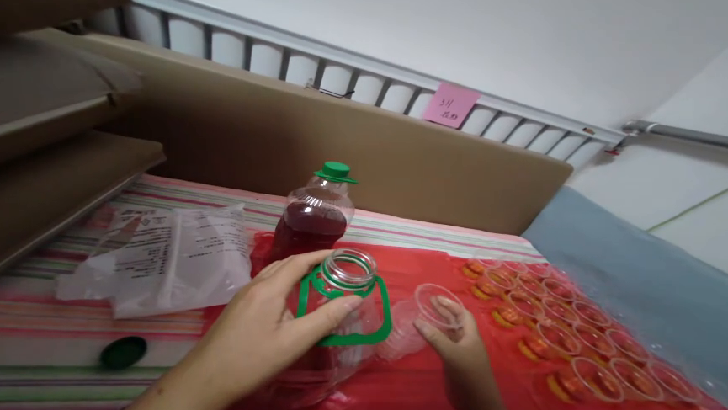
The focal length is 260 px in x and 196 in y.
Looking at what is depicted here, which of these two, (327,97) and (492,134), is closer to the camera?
(327,97)

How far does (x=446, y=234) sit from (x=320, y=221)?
0.529m

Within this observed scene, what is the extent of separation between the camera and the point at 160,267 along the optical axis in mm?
399

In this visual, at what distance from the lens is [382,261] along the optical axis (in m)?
0.596

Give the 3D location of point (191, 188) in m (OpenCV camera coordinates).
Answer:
(-0.439, -0.054, 0.659)

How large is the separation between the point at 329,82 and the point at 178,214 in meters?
0.635

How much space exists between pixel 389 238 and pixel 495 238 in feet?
1.431

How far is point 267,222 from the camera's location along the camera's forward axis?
61.1 centimetres

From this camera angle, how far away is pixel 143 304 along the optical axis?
34.2cm

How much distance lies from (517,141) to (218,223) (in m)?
1.036

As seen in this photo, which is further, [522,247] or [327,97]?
[522,247]

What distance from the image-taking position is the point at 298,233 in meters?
0.430

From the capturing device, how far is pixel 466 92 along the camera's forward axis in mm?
835

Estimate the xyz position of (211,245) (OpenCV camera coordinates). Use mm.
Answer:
(-255, 91, 430)

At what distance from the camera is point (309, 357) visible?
0.685 ft

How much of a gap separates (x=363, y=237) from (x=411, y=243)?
13.5 centimetres

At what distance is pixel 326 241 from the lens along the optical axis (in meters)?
0.455

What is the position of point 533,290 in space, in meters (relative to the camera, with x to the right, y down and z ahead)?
(0.390, 0.261, 0.612)

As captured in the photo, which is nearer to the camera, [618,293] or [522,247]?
[618,293]

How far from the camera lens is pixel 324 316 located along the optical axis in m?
0.164

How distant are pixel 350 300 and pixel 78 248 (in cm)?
48.6
